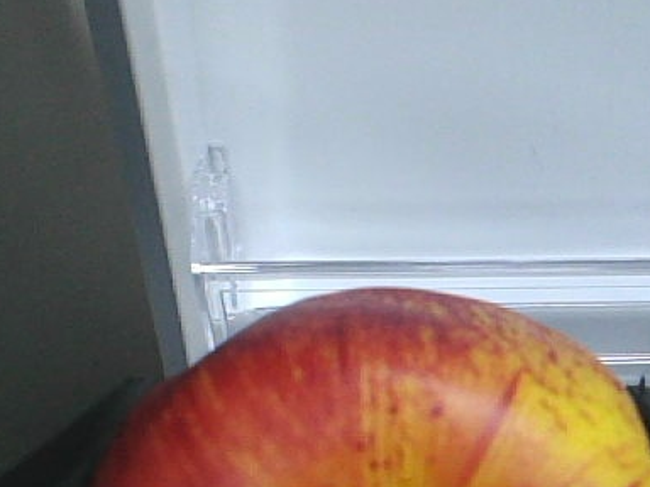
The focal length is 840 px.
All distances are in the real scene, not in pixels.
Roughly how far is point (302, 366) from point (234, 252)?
1.074ft

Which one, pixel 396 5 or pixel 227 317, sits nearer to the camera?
pixel 396 5

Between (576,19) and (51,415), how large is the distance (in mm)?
1617

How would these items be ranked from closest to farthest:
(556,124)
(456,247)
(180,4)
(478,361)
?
(478,361) → (180,4) → (556,124) → (456,247)

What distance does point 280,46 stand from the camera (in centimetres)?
36.1

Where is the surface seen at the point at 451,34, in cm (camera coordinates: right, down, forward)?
(5.5, -9.1, 35.9)

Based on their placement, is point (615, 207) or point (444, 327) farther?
point (615, 207)

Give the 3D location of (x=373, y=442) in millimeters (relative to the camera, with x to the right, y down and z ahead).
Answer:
(5, 20, 85)

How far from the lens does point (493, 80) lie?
14.69 inches

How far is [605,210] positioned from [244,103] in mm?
190

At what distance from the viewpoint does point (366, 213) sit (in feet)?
1.369

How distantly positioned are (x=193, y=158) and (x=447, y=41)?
0.122 metres

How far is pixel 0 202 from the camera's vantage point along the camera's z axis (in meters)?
2.311

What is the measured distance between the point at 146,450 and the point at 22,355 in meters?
1.921

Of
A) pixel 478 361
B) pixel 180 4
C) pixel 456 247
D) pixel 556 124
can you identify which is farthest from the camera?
pixel 456 247

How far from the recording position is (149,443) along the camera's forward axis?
8.9 centimetres

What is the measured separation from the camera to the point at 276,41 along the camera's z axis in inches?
14.14

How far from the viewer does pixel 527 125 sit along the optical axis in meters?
0.388

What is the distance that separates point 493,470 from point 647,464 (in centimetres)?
1.9

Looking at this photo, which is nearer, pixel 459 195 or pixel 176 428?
pixel 176 428

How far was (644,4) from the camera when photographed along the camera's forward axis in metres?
0.349

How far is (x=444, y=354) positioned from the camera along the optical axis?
0.088 meters

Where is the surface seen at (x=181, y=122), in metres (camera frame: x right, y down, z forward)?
(-0.059, -0.050, 0.352)
